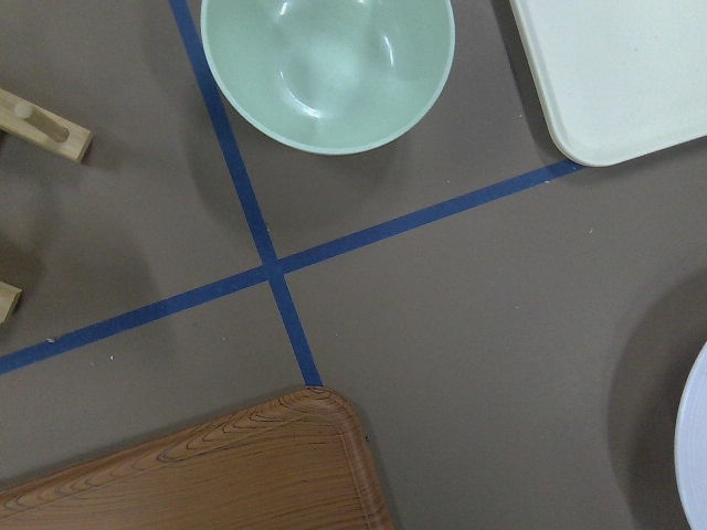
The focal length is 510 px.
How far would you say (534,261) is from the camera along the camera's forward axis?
34.3 cm

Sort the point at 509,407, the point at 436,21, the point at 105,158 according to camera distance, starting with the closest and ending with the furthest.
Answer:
the point at 436,21 → the point at 105,158 → the point at 509,407

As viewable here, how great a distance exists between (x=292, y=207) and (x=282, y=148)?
0.123 ft

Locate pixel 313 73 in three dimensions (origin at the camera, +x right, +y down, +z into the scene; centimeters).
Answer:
(-2.5, -12.0, 31.8)

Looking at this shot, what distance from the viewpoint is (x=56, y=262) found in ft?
1.008

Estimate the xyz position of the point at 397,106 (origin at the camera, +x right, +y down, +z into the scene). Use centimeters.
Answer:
(2.5, -9.4, 29.8)

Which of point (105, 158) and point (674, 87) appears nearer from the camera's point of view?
point (105, 158)

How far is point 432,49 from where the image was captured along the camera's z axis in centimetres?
29.0

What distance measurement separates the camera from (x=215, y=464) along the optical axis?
0.999 ft

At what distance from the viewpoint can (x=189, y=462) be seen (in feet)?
0.993

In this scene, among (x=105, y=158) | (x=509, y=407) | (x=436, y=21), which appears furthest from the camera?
(x=509, y=407)

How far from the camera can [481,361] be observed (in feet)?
1.110

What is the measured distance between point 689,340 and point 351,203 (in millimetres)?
254

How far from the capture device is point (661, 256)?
0.354 metres

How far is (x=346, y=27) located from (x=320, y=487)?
28.4cm

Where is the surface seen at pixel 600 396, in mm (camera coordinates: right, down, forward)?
(167, 88, 348)

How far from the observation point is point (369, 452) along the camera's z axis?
0.322m

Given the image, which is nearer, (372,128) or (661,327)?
(372,128)

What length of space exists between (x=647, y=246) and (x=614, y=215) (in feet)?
0.106

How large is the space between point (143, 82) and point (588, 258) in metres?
0.309

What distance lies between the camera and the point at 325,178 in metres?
0.328

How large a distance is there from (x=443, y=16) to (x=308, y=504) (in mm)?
294

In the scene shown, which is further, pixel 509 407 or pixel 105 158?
pixel 509 407
